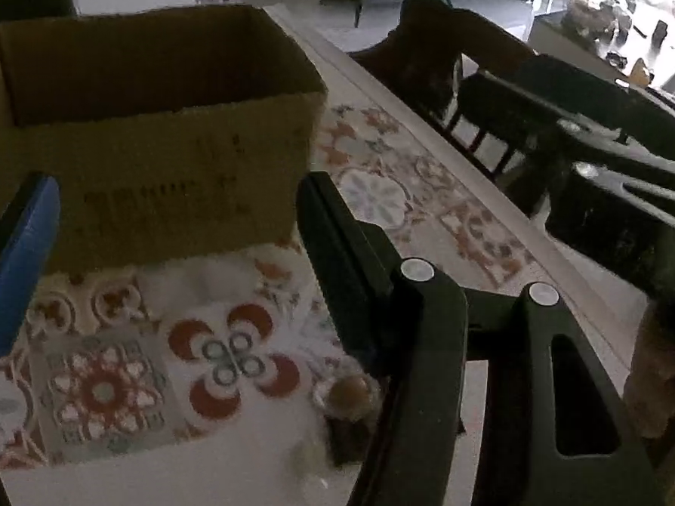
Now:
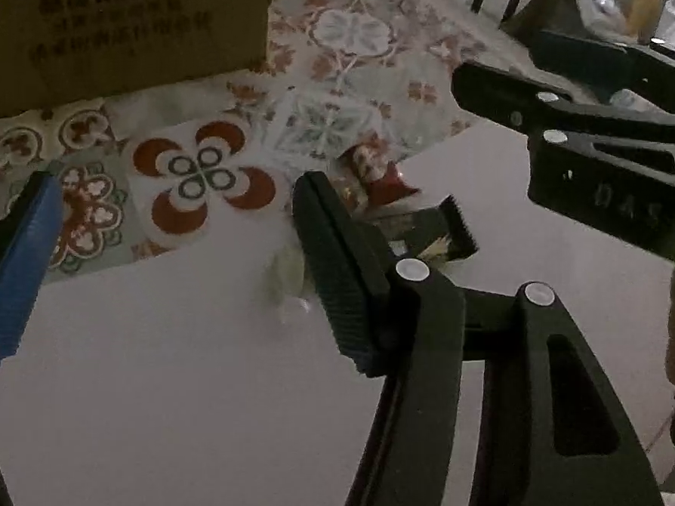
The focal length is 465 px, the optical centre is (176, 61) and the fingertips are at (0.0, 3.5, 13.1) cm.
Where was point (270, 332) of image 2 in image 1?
out of view
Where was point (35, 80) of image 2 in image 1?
[67, 248]
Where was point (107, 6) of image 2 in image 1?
[152, 199]
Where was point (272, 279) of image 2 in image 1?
[297, 460]
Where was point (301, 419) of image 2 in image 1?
out of view
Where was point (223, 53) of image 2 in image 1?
[256, 232]
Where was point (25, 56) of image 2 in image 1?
[63, 235]
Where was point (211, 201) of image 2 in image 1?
[242, 388]
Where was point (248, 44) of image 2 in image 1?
[280, 225]
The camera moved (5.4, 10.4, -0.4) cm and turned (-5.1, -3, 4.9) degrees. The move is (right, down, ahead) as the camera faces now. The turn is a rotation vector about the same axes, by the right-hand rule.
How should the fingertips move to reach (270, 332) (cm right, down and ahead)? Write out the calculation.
Same point in image 1: out of view, so can't triangulate
Depth ≈ 19.4 cm
Right of the camera ≈ 4.5 cm
Down from the camera ≈ 13.1 cm
Offset = (right, down, depth) - fingertips = (4.5, 13.1, 19.4) - (0.0, 3.5, 13.1) = (4.5, 9.6, 6.3) cm
If I closed now, would that point be between the fingertips? no
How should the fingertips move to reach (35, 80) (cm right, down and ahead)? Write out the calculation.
Same point in image 1: (67, 248)
Lens distortion: too large to triangulate
Depth ≈ 33.6 cm
Right of the camera ≈ -10.5 cm
Down from the camera ≈ 1.4 cm
Offset = (right, down, depth) - fingertips = (-10.5, 1.4, 33.6) - (0.0, 3.5, 13.1) = (-10.5, -2.1, 20.5) cm
If I closed now, would that point be between the fingertips? no
